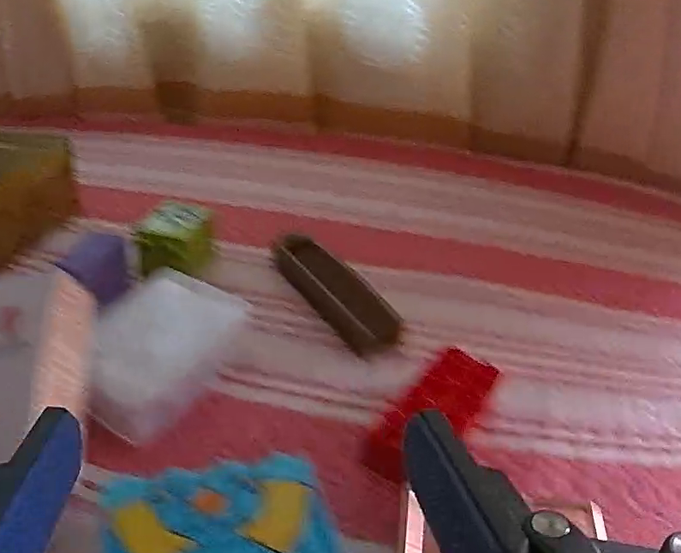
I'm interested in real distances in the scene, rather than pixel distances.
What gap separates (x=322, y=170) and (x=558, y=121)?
241mm

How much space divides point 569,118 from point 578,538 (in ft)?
1.551

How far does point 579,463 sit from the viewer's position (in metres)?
0.197

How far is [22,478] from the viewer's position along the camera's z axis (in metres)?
0.076

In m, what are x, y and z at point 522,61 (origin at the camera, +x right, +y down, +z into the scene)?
(0.176, -0.195, 0.440)

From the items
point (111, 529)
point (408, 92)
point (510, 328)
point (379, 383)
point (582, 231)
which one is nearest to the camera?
point (111, 529)

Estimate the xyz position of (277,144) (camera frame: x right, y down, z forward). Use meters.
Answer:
(-0.055, -0.120, 0.466)

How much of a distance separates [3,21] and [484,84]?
50.3cm

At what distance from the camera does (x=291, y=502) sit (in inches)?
5.46

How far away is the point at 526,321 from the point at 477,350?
4.4cm

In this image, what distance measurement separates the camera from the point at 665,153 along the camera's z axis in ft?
1.522

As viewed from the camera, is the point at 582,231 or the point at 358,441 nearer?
the point at 358,441

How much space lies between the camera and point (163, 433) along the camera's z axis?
18.9cm

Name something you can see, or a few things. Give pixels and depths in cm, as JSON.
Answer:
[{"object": "blue box", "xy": [223, 527], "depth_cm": 12.8}, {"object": "small pinkish flat box", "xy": [414, 550], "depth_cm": 14.2}]

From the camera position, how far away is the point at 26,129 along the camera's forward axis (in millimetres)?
481

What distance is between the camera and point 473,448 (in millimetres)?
201

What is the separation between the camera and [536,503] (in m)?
0.178

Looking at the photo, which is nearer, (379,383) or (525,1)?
(379,383)
